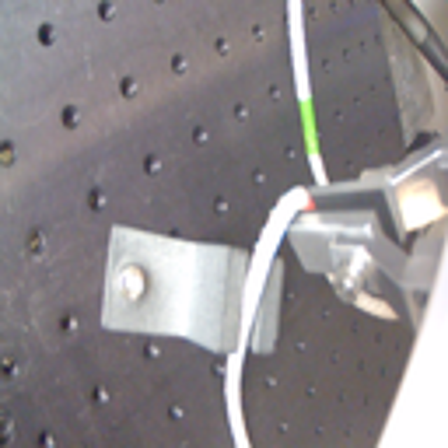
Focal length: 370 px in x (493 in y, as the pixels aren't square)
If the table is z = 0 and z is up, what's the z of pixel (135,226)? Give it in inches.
0.0 inches
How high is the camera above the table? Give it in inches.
5.1 inches
